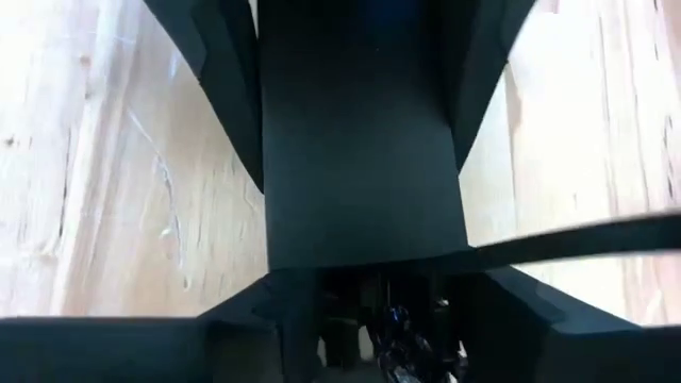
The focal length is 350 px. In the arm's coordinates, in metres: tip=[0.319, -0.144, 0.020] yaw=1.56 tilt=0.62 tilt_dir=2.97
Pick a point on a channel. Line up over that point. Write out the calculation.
Channel: pixel (362, 138)
Going straight down, the gripper lands at: (375, 255)
Gap right in the picture ≈ -0.008 m
Gap up in the picture ≈ 0.025 m
Picture right, in the arm's axes = (cos(yaw), sin(yaw)) = (cos(1.56), sin(1.56)) = (0.011, 1.000)
Picture up, in the arm's axes = (-sin(yaw), cos(yaw)) = (-1.000, 0.011)
Move = gap right × picture right + gap up × picture up = -0.008 × (0.011, 1.000) + 0.025 × (-1.000, 0.011) = (-0.025, -0.008) m
Goal = tip + move = (0.319, -0.144) + (-0.025, -0.008) = (0.294, -0.152) m
Length of the move = √((-0.025)² + (-0.008)²) = 0.026 m
Lined up before moving (within 0.02 m)? 0.026 ≥ 0.02, so no
